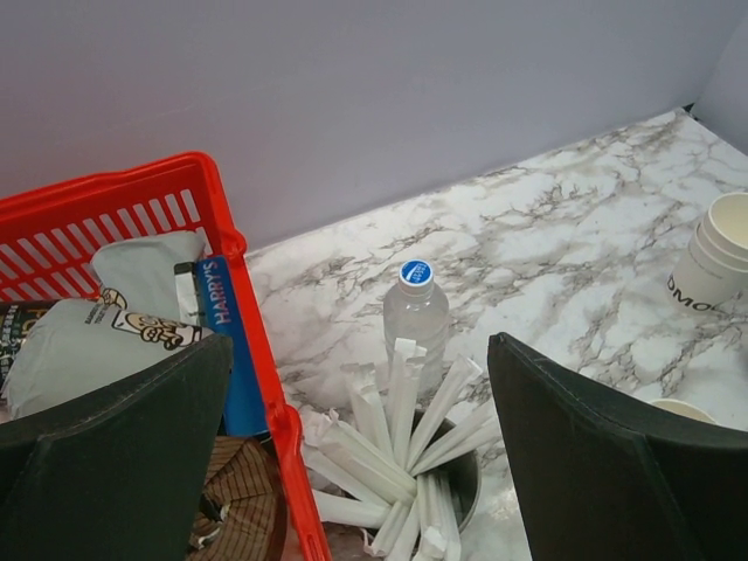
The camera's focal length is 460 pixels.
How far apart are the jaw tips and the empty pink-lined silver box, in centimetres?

No empty pink-lined silver box in view, so I can't say.

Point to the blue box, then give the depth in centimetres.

243,390, 34.8 cm

